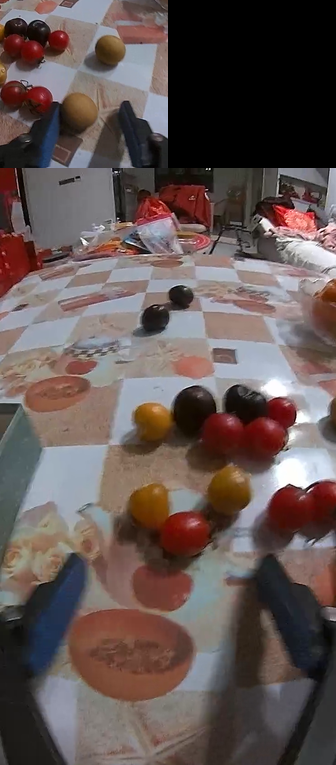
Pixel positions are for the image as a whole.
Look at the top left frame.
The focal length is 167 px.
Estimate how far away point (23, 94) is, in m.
0.12
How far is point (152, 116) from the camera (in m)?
0.12
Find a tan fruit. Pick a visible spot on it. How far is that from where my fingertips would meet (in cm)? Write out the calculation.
Where the fingertips would meet: pixel (91, 110), depth ~ 12.9 cm
Tan fruit: pixel (79, 111), depth ~ 10.7 cm
Forward = object depth - fingertip depth = 10.7 - 12.9 = -2.2 cm
Right of the fingertips ~ -0.8 cm
Down from the fingertips ~ -0.5 cm
Total distance = sqrt(forward**2 + right**2 + down**2) = sqrt((-2.2)**2 + (-0.8)**2 + (-0.5)**2) = 2.4 cm
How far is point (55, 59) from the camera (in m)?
0.16
